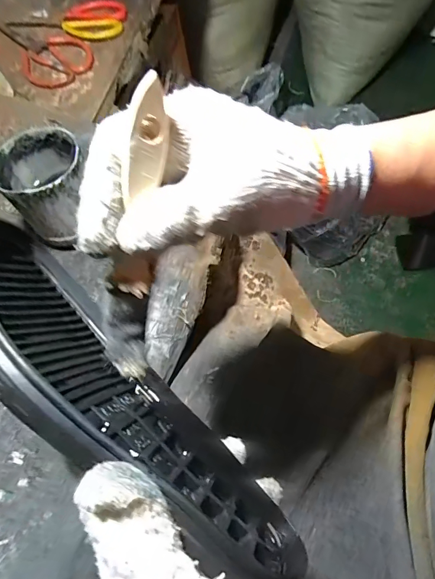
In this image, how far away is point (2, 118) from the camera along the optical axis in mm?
659

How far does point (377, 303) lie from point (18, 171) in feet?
2.678

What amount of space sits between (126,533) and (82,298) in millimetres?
171

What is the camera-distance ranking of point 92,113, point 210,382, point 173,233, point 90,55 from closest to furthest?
1. point 173,233
2. point 210,382
3. point 92,113
4. point 90,55

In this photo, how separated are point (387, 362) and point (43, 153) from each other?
45.6 centimetres

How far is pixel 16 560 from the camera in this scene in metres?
0.340

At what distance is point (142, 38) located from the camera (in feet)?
2.692

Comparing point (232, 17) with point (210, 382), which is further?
point (232, 17)

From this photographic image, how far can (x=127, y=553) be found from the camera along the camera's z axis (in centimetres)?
14.4

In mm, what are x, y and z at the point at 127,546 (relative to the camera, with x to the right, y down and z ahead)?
(-35, 102, 146)

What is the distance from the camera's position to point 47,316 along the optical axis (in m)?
0.273

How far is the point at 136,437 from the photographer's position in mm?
210

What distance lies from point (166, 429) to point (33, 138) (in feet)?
1.284

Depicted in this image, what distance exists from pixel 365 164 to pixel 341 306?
790mm

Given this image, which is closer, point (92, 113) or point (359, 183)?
point (359, 183)

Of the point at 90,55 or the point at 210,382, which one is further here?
the point at 90,55

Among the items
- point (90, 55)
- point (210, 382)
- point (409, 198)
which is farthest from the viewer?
point (90, 55)

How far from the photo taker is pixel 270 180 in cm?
22.0

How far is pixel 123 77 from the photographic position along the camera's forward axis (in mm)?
759

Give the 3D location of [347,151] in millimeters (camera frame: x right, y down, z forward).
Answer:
(84, -82, 252)

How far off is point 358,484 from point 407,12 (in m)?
1.388

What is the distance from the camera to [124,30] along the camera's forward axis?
79.6cm

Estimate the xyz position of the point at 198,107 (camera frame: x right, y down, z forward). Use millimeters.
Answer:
(-7, -94, 236)
